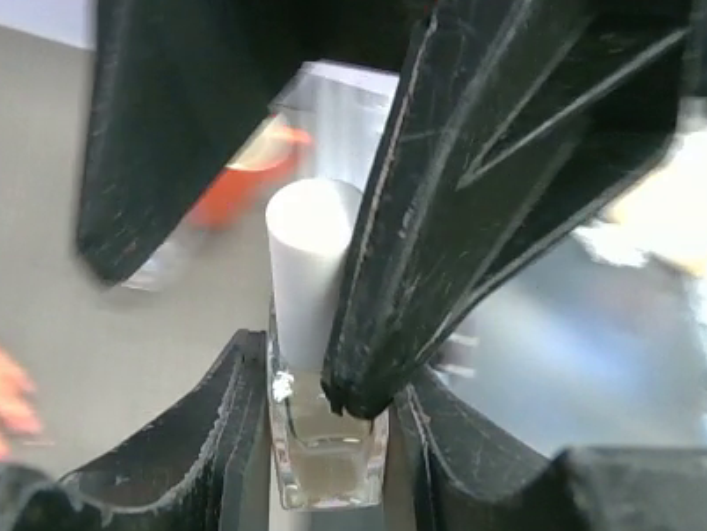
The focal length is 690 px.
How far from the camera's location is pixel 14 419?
454mm

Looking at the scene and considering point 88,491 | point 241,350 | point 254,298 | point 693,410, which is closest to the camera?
point 88,491

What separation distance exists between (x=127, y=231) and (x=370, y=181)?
61mm

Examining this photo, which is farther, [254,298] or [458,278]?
[254,298]

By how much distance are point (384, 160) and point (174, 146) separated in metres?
0.062

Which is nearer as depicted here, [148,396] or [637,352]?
[148,396]

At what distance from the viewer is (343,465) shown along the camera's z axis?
0.406ft

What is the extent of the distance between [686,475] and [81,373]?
51.6 centimetres

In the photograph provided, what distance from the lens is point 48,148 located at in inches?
23.02

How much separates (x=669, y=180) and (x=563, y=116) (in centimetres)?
79.2

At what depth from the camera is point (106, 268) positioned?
0.135 metres

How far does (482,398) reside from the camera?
0.628 metres

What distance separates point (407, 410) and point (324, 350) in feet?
0.068

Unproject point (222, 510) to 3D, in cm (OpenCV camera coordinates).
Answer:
(-1.5, 2.8, 7.9)

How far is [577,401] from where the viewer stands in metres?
0.669

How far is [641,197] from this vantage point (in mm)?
836

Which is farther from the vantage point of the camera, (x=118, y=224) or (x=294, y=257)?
(x=118, y=224)

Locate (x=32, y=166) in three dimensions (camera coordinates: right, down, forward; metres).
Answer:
(-0.269, -0.083, 0.570)

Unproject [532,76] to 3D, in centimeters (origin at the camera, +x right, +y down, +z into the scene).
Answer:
(2.7, -2.8, 10.4)

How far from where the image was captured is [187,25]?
0.442 feet

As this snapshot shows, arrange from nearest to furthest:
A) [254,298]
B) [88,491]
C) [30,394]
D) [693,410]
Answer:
[88,491] < [30,394] < [254,298] < [693,410]

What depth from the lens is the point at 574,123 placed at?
122mm

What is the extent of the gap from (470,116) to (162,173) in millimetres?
74
